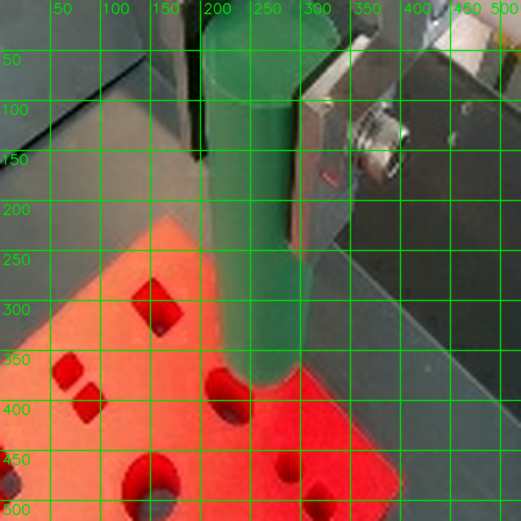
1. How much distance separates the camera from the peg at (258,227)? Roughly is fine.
Somewhere near 14 centimeters.
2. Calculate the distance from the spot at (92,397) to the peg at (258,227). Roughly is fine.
approx 26 centimeters
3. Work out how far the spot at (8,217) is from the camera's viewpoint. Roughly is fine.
Roughly 47 centimeters.
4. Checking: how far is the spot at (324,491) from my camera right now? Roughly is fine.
About 34 centimeters.
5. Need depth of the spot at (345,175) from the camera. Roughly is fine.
I'd estimate 11 centimeters.
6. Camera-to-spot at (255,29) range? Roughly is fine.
Approximately 13 centimeters.
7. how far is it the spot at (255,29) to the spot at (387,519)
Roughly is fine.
It's about 32 centimeters.
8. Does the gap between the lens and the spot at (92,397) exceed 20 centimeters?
yep
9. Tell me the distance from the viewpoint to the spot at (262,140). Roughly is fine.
That's 12 centimeters.
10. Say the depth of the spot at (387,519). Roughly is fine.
Maybe 38 centimeters.
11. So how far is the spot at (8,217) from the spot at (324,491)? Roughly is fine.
About 33 centimeters.
